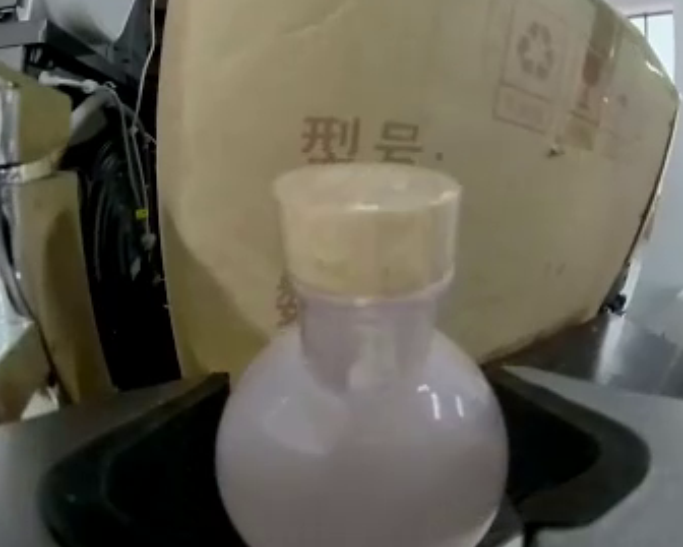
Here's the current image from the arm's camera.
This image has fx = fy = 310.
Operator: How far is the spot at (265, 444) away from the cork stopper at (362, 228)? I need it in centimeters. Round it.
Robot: 6
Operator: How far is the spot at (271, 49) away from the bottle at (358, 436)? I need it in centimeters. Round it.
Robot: 13
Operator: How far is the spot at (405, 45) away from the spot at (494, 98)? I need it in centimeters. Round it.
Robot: 6
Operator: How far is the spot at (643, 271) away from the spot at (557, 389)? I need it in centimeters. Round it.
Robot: 143
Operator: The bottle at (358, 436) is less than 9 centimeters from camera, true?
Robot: yes
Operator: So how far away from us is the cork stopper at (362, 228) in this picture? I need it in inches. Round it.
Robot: 2
